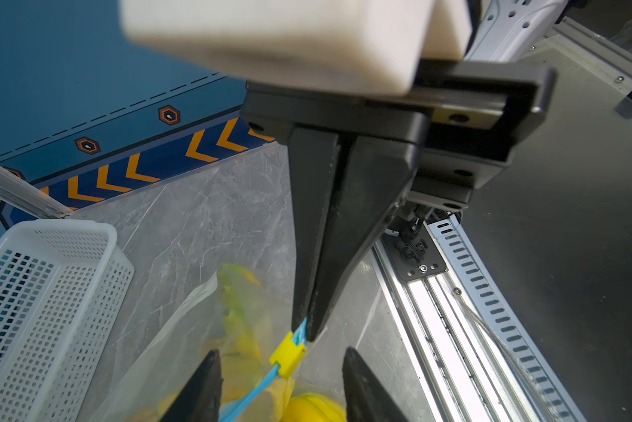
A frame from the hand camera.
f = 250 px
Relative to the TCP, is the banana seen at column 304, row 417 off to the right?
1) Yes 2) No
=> 1)
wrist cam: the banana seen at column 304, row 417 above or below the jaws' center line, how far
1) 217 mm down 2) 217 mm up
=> 1)
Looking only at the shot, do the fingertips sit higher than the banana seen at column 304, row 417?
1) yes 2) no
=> 1)
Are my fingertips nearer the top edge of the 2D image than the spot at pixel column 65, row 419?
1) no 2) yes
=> 2)
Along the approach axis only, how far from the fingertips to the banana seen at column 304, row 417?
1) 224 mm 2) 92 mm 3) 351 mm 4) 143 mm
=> 2)
